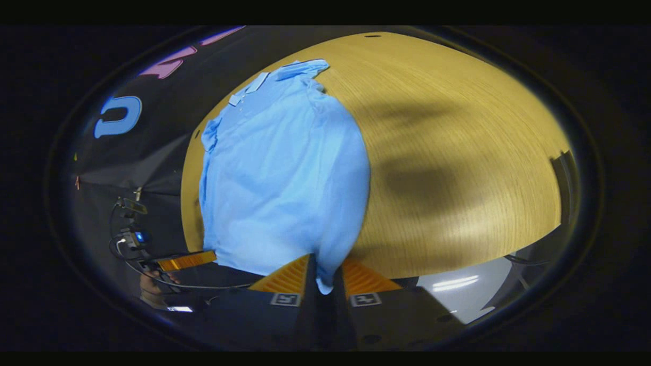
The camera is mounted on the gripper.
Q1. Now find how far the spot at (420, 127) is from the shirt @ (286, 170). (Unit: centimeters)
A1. Just about 16.6 centimeters.

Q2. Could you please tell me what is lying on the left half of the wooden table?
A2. It is a light blue piece of clothing that looks like a shirt.

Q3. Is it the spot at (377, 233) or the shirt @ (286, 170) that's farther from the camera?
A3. The shirt @ (286, 170) lies farther out.

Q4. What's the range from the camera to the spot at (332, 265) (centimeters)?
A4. Around 13.2 centimeters.

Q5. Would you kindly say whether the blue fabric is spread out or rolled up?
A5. Spread out, with some wrinkles

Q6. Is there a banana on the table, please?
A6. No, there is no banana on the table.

